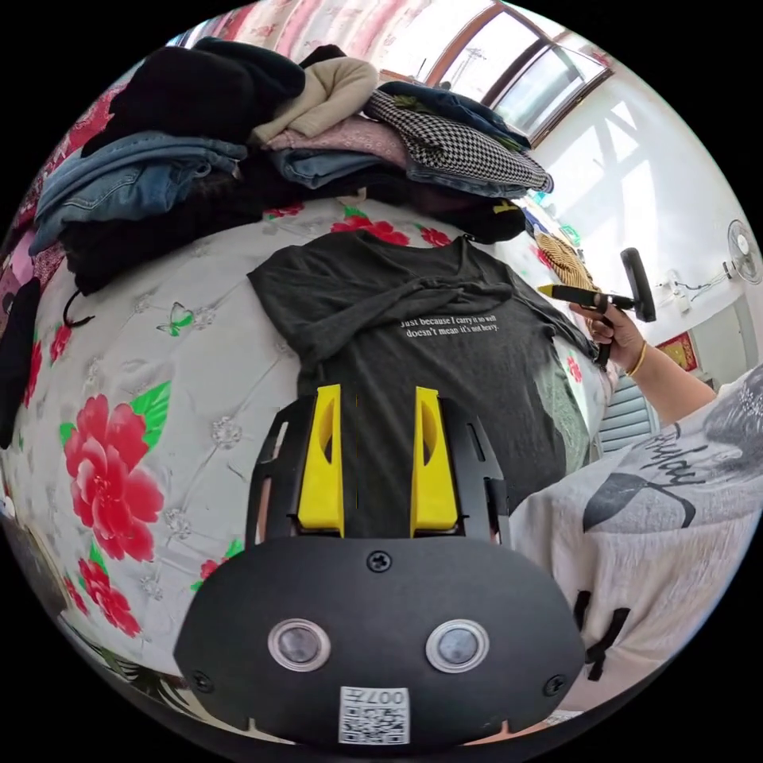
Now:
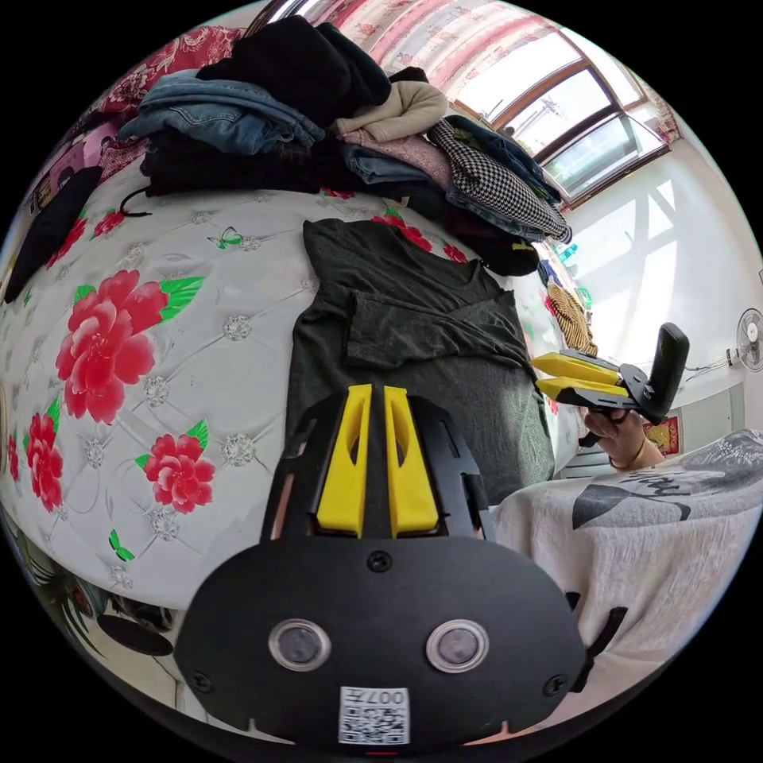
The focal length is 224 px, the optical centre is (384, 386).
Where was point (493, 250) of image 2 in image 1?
[474, 219]
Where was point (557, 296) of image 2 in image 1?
[548, 246]
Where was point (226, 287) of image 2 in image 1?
[195, 386]
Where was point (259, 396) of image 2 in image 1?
hidden
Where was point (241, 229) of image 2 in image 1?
[188, 302]
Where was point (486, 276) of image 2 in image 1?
[476, 253]
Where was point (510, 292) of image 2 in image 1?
[504, 261]
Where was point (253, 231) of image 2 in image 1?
[202, 300]
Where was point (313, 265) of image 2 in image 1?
[281, 320]
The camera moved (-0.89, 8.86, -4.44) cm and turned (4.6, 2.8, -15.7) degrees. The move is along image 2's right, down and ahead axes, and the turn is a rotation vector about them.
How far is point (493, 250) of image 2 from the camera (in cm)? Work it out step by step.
In image 1: (474, 219)
Lens distortion: too large to triangulate
Depth by eye ≈ 56.7 cm
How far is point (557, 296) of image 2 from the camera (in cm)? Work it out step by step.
In image 1: (548, 246)
Lens distortion: too large to triangulate
Depth by eye ≈ 91.5 cm
